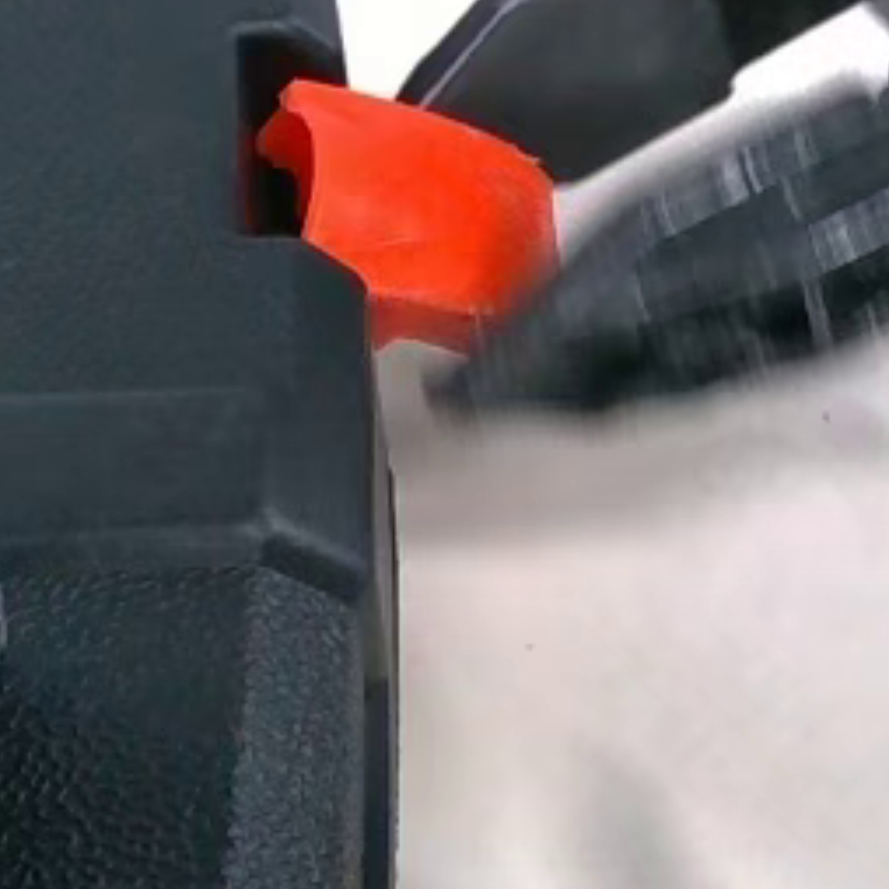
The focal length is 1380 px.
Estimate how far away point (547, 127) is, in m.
0.17
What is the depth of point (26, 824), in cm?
9.7
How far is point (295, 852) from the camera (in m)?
0.10
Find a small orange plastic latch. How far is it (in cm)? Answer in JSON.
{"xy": [421, 201], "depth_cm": 14.7}
